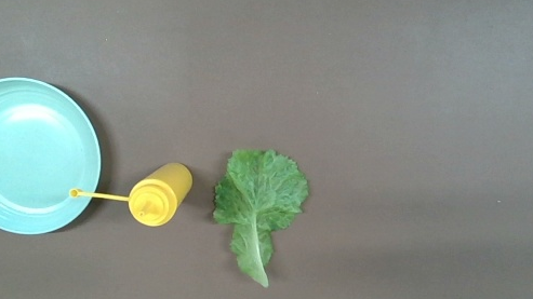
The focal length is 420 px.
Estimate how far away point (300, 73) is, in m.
0.522
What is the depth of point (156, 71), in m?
0.526
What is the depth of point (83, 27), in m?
0.519
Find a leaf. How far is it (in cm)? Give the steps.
Position in the image: (262, 191)
Edges: (234, 251), (279, 154)
Apparent span = √((279 - 234)² + (251 - 154)²) = 107 px
Actual span ≈ 13.9 cm
Distance from the camera = focal length · actual span / apparent span = 420 · 13.9 / 107 = 54.6 cm
